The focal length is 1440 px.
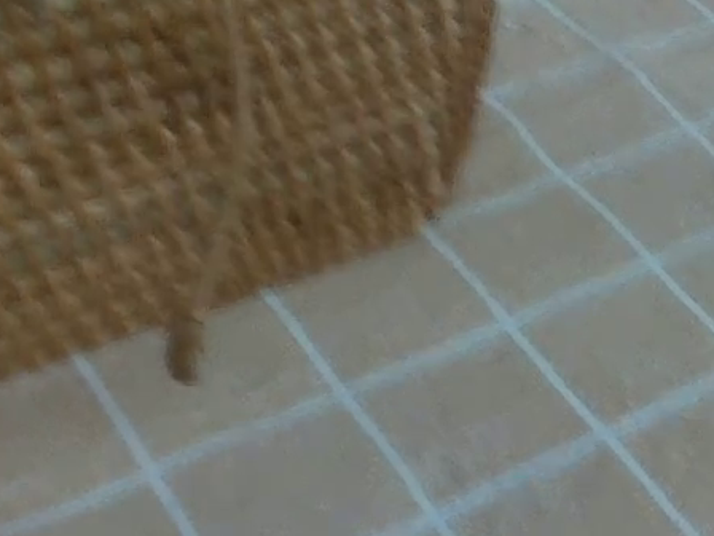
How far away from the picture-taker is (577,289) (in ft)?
1.295

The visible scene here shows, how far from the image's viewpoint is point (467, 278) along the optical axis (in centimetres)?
39.5

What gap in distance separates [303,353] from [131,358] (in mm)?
42

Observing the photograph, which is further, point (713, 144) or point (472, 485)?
point (713, 144)

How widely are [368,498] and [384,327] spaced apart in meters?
0.058

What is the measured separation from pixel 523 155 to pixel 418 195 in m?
0.096

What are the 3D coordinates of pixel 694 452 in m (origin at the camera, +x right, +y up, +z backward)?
(0.083, -0.046, -0.350)

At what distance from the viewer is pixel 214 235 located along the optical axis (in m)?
0.328

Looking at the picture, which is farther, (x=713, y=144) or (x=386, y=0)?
(x=713, y=144)

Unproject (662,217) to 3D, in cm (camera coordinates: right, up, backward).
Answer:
(9.1, 1.5, -42.3)

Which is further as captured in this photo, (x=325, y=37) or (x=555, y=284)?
(x=555, y=284)

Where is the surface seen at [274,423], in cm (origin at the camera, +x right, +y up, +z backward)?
(-1.9, -3.7, -34.9)

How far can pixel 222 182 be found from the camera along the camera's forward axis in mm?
319

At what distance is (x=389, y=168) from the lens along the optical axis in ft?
1.130

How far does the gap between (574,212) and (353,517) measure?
0.441ft

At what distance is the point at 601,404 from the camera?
1.187 ft

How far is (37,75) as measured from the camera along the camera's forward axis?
0.279 metres

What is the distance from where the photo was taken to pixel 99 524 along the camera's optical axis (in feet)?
1.061

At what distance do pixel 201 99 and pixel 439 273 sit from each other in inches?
4.51

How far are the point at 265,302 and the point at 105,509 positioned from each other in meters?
0.075

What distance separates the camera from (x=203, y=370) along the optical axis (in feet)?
1.184
